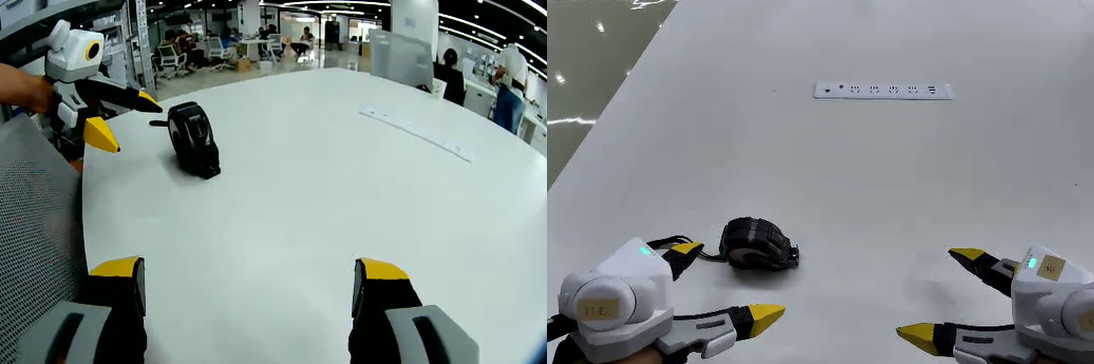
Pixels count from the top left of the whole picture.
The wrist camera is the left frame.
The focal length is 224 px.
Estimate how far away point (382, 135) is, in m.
0.38
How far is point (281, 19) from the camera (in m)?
4.98
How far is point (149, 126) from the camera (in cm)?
45.4
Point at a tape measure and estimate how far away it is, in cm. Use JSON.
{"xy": [194, 137], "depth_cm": 28.2}
